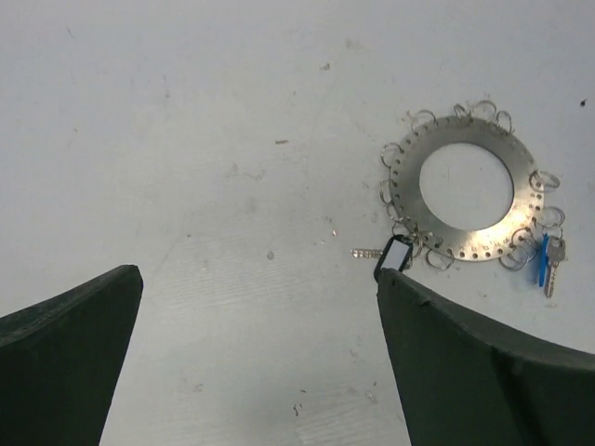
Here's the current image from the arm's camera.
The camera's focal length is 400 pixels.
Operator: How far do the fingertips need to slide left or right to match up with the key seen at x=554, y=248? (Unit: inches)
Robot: 9.9 right
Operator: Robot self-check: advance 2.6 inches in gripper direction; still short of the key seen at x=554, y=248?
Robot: Yep.
